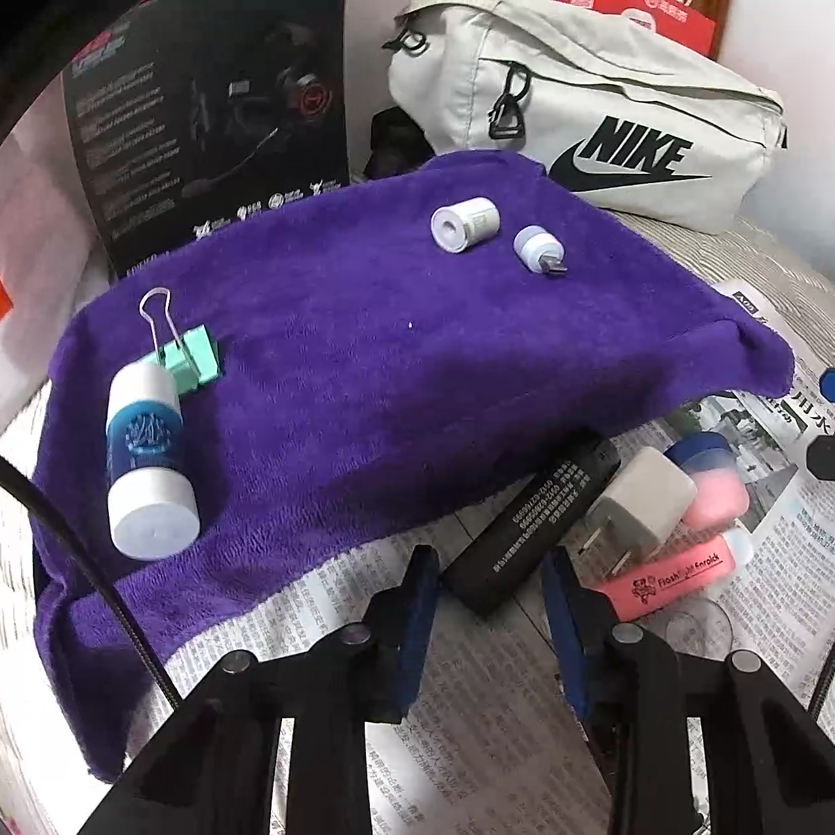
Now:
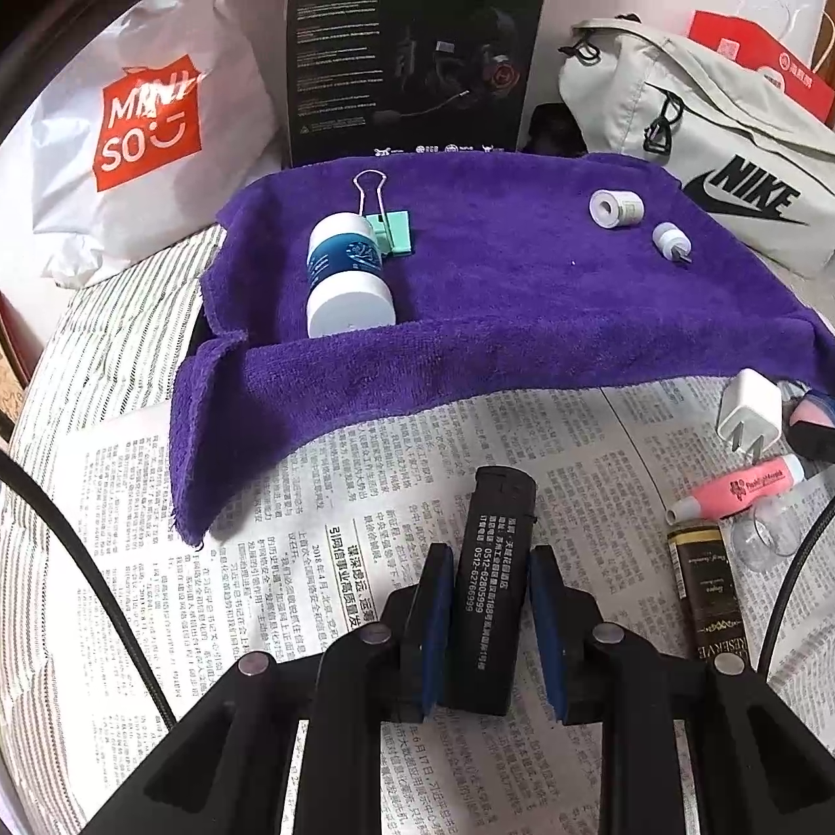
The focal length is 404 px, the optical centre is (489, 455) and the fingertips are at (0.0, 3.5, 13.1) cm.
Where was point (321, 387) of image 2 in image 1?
[146, 624]
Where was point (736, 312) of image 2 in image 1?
[634, 320]
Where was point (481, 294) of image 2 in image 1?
[299, 420]
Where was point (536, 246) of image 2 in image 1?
[369, 310]
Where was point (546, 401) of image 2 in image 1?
[386, 553]
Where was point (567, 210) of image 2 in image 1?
[406, 242]
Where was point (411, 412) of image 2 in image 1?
[245, 611]
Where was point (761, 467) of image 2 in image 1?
[685, 554]
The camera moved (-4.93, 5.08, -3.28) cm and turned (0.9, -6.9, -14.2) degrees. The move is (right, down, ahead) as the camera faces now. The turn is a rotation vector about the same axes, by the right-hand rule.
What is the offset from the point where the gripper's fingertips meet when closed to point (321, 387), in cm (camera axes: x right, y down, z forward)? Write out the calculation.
Same point in image 1: (146, 624)
Lens distortion: too large to triangulate
Estimated depth: about 12.8 cm
Right of the camera: about -5.7 cm
Down from the camera: about -2.3 cm
Offset = (right, down, depth) - fingertips = (-5.7, -2.3, 12.8) - (0.0, 3.5, 13.1) = (-5.7, -5.8, -0.3) cm
If I closed now, would that point be between the fingertips? no
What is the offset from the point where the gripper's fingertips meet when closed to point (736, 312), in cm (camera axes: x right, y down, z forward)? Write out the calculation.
Same point in image 1: (634, 320)
Lens distortion: too large to triangulate
Estimated depth: about 22.2 cm
Right of the camera: about 16.6 cm
Down from the camera: about -9.6 cm
Offset = (right, down, depth) - fingertips = (16.6, -9.6, 22.2) - (0.0, 3.5, 13.1) = (16.6, -13.1, 9.1) cm
If I closed now, would that point be between the fingertips? no
